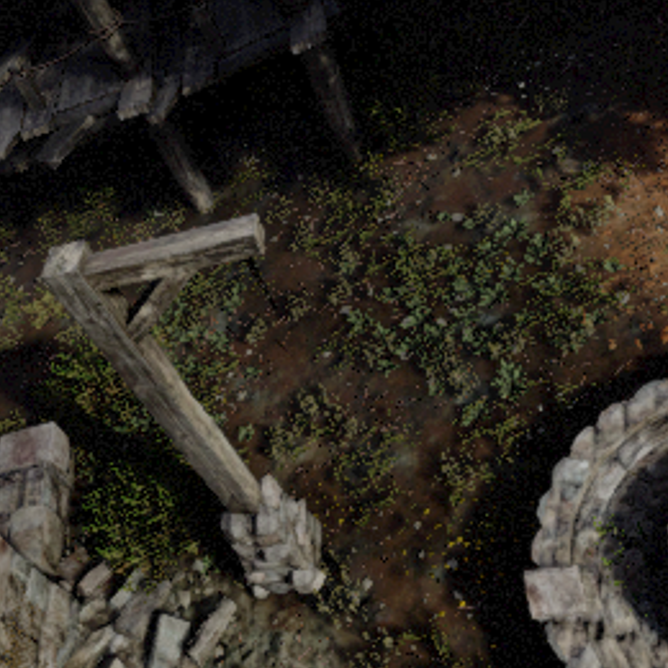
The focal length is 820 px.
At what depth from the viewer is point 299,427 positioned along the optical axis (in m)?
9.95

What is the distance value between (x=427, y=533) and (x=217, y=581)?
2.33 meters

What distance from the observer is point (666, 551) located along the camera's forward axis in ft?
25.4

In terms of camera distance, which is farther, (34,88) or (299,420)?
(34,88)

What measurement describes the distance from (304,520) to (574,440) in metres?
2.79

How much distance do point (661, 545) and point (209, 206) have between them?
774cm

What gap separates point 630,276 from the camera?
32.0 feet

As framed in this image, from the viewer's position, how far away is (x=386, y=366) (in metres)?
10.0

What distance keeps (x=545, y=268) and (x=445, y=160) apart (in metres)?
2.42

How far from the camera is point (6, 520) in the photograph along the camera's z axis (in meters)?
9.60

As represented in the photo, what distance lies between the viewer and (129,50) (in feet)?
35.0

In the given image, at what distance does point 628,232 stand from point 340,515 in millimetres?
4572

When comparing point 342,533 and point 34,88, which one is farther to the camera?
point 34,88

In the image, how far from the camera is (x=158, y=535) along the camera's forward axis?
9.31m

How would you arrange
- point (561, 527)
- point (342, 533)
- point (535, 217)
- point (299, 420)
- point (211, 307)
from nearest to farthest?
point (561, 527) < point (342, 533) < point (299, 420) < point (535, 217) < point (211, 307)

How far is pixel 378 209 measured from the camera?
454 inches

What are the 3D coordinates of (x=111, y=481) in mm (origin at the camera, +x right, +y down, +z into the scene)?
(-2853, 1880, 10269)

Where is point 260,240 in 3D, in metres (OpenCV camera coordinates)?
(-0.49, -0.61, 5.28)

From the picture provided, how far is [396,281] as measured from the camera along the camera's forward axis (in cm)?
1077

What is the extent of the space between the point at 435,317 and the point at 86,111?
5.55m

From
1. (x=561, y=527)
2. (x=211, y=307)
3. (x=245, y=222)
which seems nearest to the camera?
(x=245, y=222)

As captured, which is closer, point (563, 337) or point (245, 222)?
point (245, 222)

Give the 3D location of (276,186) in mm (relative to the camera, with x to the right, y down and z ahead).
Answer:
(-929, -2277, 12552)
